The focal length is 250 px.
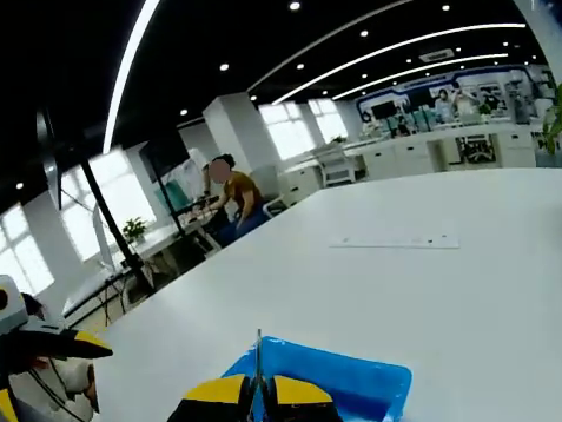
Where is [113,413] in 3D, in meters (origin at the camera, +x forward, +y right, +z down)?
(0.212, -0.247, 0.290)

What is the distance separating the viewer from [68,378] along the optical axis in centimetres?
50.8

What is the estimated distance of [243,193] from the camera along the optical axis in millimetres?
2209

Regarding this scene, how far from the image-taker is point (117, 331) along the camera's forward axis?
49.8cm

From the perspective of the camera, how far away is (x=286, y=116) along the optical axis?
551.1 cm

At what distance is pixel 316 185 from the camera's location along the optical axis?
10.566 feet

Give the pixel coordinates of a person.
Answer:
(238,198)

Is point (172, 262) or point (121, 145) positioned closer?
point (172, 262)

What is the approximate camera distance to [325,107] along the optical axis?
19.632 feet

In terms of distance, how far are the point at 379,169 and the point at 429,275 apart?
2430 mm

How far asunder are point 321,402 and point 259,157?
4.121 meters

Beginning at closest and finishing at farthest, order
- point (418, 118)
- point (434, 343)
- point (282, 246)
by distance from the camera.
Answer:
point (434, 343) < point (282, 246) < point (418, 118)

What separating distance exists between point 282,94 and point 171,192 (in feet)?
13.576

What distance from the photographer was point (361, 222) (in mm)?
630

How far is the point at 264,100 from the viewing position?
5.080 m

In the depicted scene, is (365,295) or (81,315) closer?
(365,295)

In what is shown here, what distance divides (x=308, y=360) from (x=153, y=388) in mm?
253

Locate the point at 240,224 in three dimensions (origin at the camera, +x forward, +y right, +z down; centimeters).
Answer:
(213.6, -34.6, 11.6)
